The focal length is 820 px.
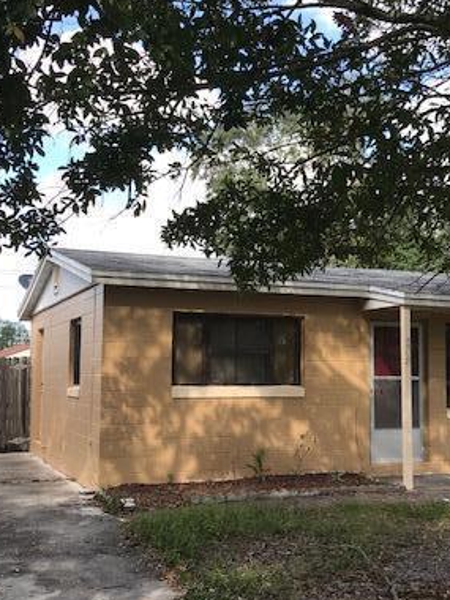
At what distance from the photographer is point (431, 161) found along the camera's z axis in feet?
16.5

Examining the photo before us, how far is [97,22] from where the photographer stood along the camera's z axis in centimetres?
378

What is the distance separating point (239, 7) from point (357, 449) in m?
8.45

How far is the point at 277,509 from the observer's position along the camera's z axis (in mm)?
8799

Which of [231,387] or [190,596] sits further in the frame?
[231,387]

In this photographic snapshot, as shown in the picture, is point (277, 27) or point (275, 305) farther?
point (275, 305)

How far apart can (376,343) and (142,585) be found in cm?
725

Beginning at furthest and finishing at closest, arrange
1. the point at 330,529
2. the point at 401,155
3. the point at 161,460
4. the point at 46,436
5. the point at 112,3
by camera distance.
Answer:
the point at 46,436
the point at 161,460
the point at 330,529
the point at 401,155
the point at 112,3

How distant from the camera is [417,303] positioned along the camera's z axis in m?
11.3

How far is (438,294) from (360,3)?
6.59 metres

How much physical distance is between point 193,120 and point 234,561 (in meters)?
3.47

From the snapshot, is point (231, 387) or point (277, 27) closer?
point (277, 27)

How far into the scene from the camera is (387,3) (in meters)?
6.12

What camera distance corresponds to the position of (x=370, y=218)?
5488 mm

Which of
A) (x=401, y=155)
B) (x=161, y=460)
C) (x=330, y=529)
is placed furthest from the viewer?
(x=161, y=460)

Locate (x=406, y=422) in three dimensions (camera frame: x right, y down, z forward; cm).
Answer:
(252, 170, 1126)

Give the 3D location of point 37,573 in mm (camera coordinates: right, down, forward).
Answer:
(-1470, 2152, 6525)

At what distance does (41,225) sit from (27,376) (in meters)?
12.4

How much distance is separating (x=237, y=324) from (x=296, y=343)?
0.97 m

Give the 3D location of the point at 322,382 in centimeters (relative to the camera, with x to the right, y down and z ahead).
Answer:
(143, 121, 1189)

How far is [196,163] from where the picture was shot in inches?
243

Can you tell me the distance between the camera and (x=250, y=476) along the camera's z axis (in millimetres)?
11277

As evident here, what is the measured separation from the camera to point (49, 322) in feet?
49.6
